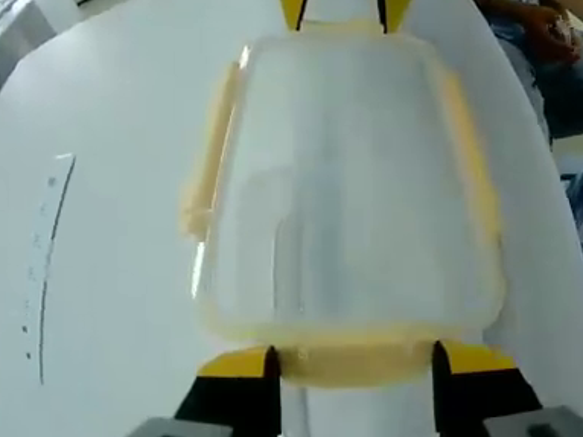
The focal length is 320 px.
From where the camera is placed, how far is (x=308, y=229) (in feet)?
0.708

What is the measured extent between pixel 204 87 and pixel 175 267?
0.211 metres

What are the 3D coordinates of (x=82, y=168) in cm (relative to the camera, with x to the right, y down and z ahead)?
(-27.7, -5.8, 35.2)

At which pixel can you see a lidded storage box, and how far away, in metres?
[340, 198], 0.222 metres

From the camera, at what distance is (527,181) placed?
0.231 meters

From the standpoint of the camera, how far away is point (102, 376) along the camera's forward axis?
0.810 ft

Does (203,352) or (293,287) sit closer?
(293,287)

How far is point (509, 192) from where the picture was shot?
0.761 ft

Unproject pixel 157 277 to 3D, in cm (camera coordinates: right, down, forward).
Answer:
(-12.4, 5.4, 27.2)

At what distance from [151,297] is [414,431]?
241mm

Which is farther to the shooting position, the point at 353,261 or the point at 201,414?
the point at 353,261

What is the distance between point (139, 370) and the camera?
243 millimetres

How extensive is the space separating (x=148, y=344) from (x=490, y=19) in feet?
2.818

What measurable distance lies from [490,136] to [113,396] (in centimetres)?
44.1

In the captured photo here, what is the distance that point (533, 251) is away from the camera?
209 mm

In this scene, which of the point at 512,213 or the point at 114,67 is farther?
the point at 114,67

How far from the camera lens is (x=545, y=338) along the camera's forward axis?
18.1 centimetres

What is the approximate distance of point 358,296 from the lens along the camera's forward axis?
188 millimetres
